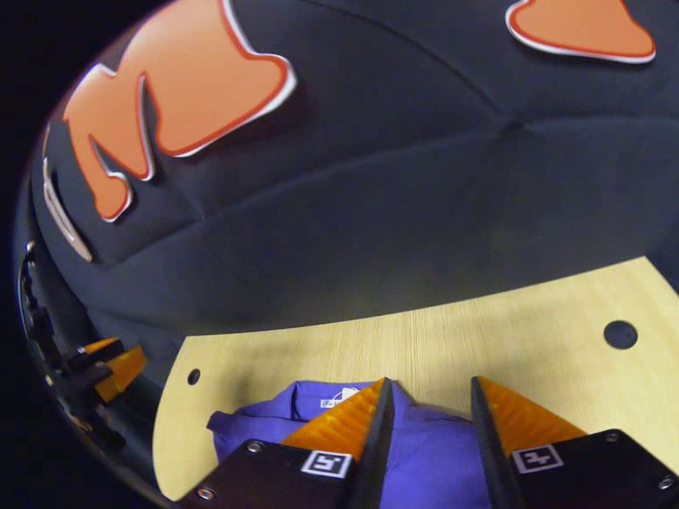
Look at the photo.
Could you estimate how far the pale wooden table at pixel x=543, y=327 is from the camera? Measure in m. Approximately 0.29 metres
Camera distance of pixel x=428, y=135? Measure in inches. Approximately 8 inches
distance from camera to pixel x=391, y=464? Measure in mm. Approximately 235 millimetres
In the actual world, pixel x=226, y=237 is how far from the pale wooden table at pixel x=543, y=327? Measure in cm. Approximately 44 centimetres
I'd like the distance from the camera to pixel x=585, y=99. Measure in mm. Approximately 127 millimetres
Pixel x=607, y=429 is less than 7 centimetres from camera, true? No
